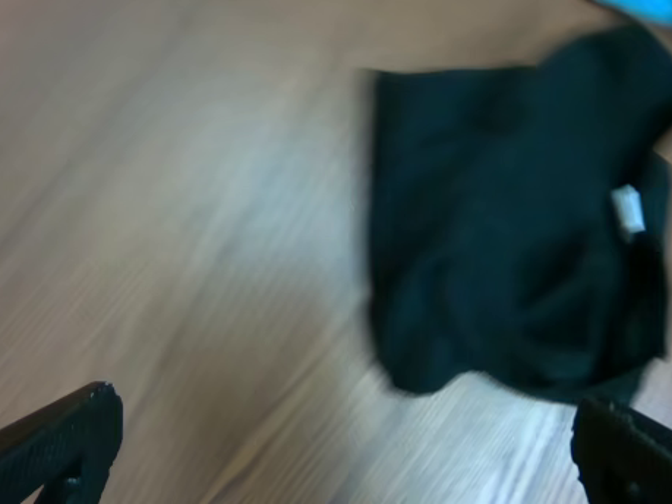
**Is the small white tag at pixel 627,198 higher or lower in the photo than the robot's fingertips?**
higher

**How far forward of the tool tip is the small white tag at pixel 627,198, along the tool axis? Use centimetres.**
23.7

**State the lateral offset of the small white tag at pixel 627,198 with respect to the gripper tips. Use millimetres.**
right by 192

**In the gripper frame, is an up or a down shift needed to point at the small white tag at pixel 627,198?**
down

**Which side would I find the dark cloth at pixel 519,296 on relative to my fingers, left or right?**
right

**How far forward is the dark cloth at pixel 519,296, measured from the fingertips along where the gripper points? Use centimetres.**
20.0

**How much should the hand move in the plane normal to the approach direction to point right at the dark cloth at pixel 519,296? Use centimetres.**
right by 11.4, down by 10.2

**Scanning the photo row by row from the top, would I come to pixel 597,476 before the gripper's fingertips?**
no

